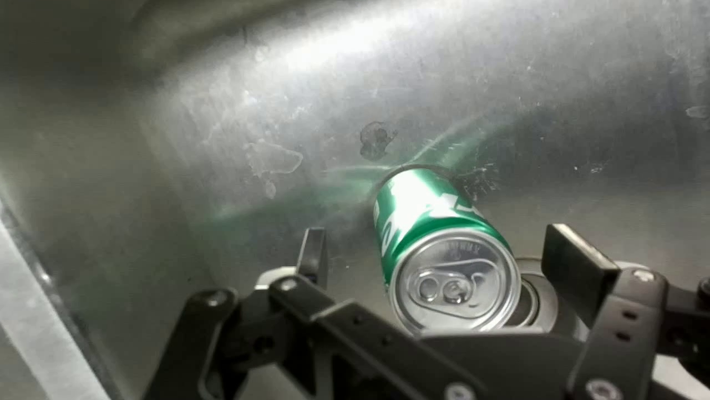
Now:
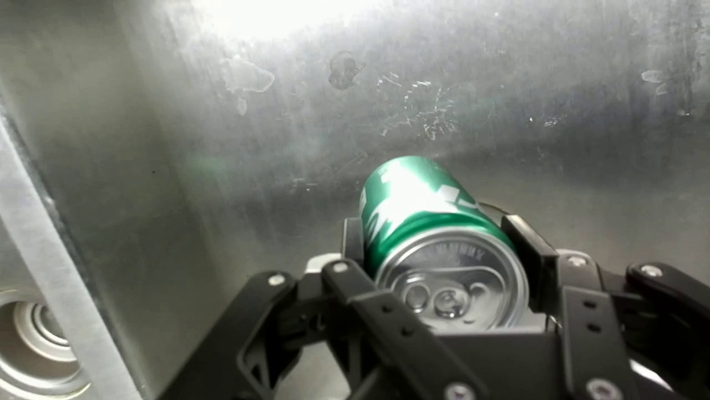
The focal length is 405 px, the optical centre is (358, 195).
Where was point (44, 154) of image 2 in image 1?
[82, 298]
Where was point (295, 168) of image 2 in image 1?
[332, 246]
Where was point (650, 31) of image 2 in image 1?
[690, 67]
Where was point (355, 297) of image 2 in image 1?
on the gripper
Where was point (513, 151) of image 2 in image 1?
[561, 202]
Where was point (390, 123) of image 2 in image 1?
hidden
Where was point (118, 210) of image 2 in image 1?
[161, 335]
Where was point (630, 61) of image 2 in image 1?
[672, 99]
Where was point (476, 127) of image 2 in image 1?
[519, 182]
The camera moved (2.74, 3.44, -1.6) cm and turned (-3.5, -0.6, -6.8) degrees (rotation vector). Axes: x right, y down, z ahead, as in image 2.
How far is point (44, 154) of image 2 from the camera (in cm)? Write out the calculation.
Match in image 1: (82, 298)
Lens distortion: small
Without the rotation = (82, 298) rotated by (3.5, 0.6, 6.8) degrees = (83, 239)
Parallax in y = 239 - 154 = 85 px
Pixels from centre = 239 - 195 = 44 px
Depth = (focal length × move down - pixels from centre × move ahead) / parallax = (405 × 3.44 - 44 × (-1.6)) / 85 = (1393.2 - (-70.4)) / 85 = 1463.6 / 85 = 17.2 cm
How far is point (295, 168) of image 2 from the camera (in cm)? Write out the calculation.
Match in image 1: (332, 246)
Lens distortion: small
Without the rotation = (332, 246) rotated by (3.5, 0.6, 6.8) degrees = (332, 218)
Parallax in y = 218 - 168 = 50 px
Pixels from centre = 218 - 195 = 23 px
Depth = (focal length × move down - pixels from centre × move ahead) / parallax = (405 × 3.44 - 23 × (-1.6)) / 50 = (1393.2 - (-36.8)) / 50 = 1430 / 50 = 28.6 cm
